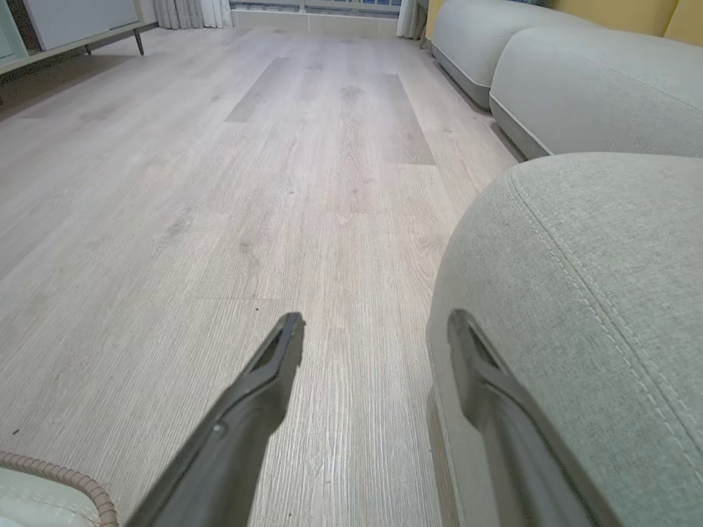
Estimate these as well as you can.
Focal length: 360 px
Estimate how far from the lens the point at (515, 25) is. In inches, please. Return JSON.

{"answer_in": 53.2}

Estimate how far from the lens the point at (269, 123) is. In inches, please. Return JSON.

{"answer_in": 55.4}

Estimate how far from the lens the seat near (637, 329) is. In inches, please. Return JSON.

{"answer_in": 6.8}

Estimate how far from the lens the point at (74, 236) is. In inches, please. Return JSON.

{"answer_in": 32.4}

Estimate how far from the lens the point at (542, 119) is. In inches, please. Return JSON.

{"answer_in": 39.7}

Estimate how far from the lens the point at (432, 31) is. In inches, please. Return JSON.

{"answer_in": 93.9}

